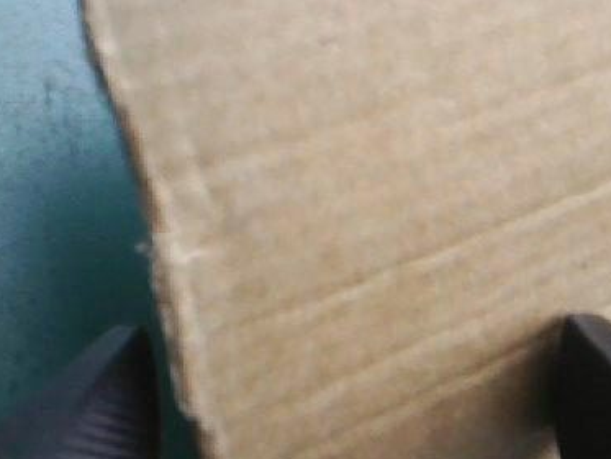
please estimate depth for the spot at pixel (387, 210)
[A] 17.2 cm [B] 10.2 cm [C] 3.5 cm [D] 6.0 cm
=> [B] 10.2 cm
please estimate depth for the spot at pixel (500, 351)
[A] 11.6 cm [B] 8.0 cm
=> [A] 11.6 cm
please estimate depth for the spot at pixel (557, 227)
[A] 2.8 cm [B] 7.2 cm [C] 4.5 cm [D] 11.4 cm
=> [D] 11.4 cm
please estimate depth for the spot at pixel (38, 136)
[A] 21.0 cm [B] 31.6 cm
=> [B] 31.6 cm
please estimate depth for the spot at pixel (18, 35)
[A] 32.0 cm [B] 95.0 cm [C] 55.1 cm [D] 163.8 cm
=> [A] 32.0 cm
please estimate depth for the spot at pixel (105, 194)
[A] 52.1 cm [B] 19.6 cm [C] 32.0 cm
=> [C] 32.0 cm
